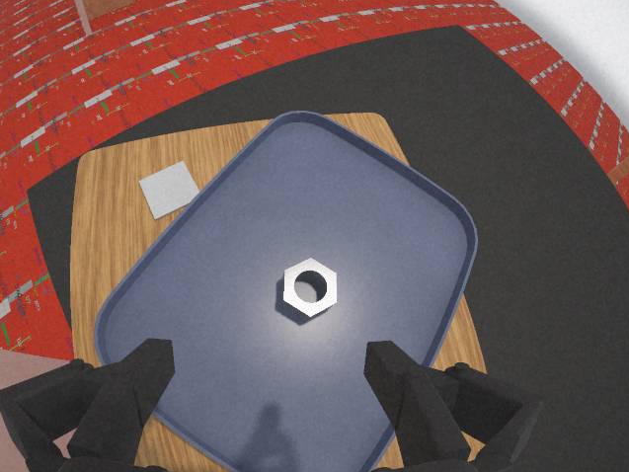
Distance of the nut at (316, 275) from camera < 43 centimeters? yes
Okay, the tray at (237, 323) versus the spot at (275, 215): which one's closer to the camera? the tray at (237, 323)
The spot at (510, 111) vs the spot at (523, 285): how much deeper into the scene is the first? 14.1 centimeters
How far is the tile at (169, 190) from where the picture was taken? 25.9 centimeters
How much distance separates the camera from the spot at (190, 420)? 18.8 centimeters
